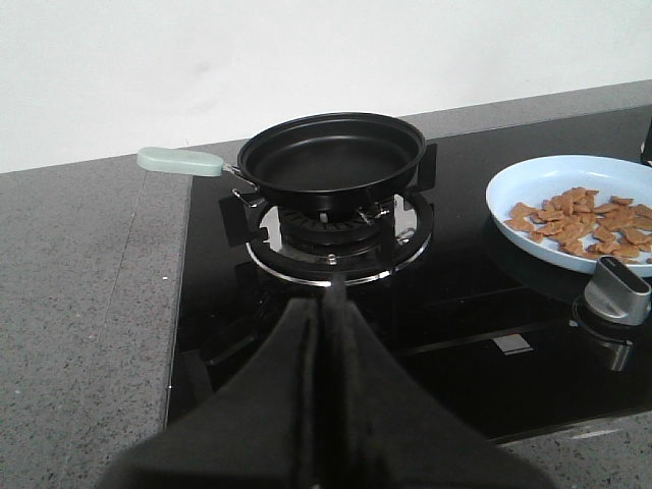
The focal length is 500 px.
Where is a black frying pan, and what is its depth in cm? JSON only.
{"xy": [331, 162], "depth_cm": 48.4}
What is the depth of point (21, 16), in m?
0.579
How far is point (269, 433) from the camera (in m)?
0.063
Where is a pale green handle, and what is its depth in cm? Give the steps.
Pixel: (184, 162)
Edge pixels: (138, 157), (223, 166)
Size in pixels = √((223 − 138)² + (166 − 157)²) = 85 px
True size ≈ 6.2 cm
Distance = focal length × true size ÷ size in pixels = 500 × 6.2 ÷ 85 = 36.5 cm
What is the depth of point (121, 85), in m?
0.640
